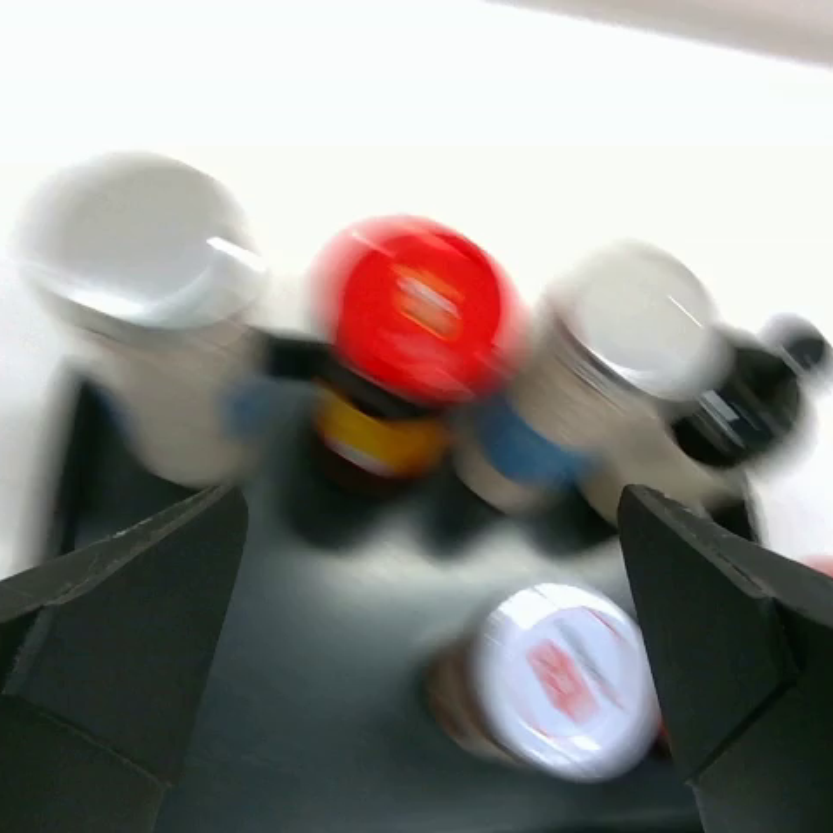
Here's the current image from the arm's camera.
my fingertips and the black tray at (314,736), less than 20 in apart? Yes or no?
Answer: yes
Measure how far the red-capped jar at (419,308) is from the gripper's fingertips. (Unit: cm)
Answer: 9.4 cm away.
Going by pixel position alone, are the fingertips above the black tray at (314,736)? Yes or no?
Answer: Yes.
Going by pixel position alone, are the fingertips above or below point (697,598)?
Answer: In the image, the fingertips are above point (697,598).
